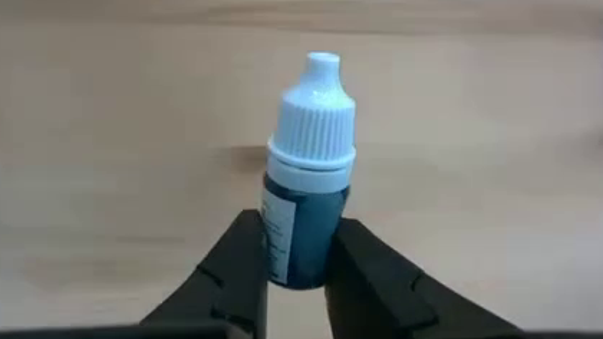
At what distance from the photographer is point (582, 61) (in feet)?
0.593

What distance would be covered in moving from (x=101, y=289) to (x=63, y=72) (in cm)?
6.1

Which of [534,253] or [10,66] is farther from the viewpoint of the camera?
[534,253]

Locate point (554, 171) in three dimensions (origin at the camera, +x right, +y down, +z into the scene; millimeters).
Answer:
(97, 1, 188)

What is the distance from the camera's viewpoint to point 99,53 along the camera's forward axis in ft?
0.373

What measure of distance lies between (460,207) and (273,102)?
0.082 meters

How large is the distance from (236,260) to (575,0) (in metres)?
0.163

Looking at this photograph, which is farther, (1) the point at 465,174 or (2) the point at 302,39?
(1) the point at 465,174

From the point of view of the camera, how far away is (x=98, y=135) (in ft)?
0.387

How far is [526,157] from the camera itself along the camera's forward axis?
0.591 feet

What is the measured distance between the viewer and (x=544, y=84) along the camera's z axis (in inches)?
6.92

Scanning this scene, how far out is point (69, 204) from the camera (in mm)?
119

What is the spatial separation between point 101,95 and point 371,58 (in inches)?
3.16

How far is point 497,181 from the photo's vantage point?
17.7 cm

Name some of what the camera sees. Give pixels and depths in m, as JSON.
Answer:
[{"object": "tiny food coloring bottle", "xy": [306, 200], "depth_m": 0.090}]

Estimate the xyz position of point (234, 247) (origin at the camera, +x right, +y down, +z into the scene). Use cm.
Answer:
(-1.2, 1.4, 8.2)

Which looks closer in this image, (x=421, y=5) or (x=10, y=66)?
(x=10, y=66)

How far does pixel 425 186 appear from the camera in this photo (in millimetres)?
165
